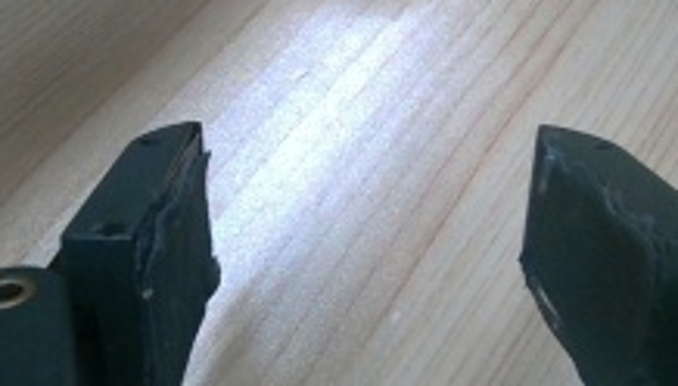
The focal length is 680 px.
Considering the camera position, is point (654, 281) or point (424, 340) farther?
point (424, 340)

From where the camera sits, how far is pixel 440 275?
137 mm

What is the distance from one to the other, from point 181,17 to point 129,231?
92 mm

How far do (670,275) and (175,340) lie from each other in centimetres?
6.3

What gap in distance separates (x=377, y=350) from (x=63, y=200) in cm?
7.1

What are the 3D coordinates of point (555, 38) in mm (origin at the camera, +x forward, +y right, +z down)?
(162, 52, -37)

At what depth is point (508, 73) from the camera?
0.16 m

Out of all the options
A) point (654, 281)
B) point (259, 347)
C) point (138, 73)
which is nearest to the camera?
point (654, 281)

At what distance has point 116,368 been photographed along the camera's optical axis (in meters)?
0.08

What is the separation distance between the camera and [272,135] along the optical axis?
0.482 feet

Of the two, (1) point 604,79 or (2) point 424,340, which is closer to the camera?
(2) point 424,340

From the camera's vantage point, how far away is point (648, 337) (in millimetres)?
77

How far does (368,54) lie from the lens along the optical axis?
157mm

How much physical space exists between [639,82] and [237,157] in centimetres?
9.5

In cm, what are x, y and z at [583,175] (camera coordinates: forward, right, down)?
(8.9, 3.2, -0.2)

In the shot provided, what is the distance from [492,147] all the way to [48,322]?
0.343 ft

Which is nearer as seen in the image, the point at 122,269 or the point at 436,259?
the point at 122,269

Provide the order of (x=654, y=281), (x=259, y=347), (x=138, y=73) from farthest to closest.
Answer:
1. (x=138, y=73)
2. (x=259, y=347)
3. (x=654, y=281)

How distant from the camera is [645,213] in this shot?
0.257 feet

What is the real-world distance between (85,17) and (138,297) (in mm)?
100

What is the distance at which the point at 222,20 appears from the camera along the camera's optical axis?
0.519 ft

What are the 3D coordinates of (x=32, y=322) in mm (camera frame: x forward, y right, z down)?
(71, -32, 14)

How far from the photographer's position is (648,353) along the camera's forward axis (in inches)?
3.06
